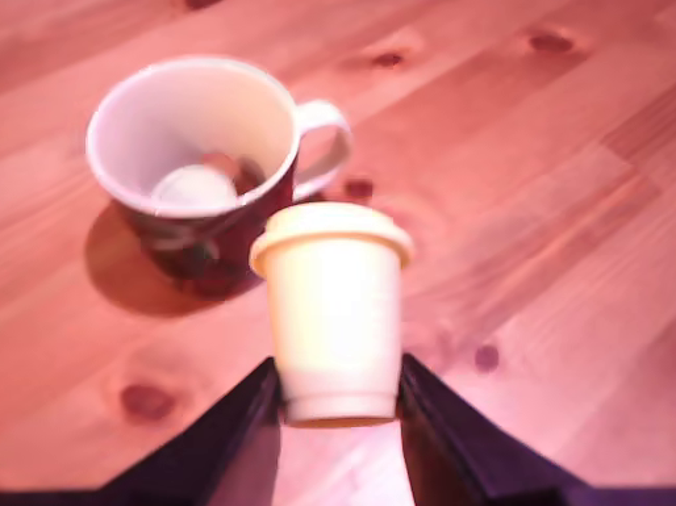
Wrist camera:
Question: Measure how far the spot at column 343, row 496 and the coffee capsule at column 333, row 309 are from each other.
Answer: ~0.147 m

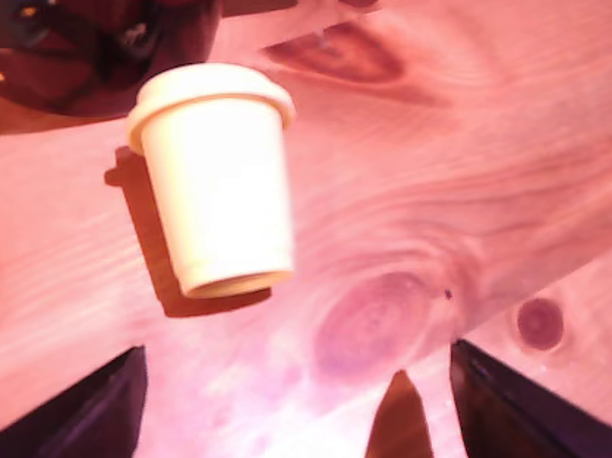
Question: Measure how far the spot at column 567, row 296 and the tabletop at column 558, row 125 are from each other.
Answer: ~0.052 m

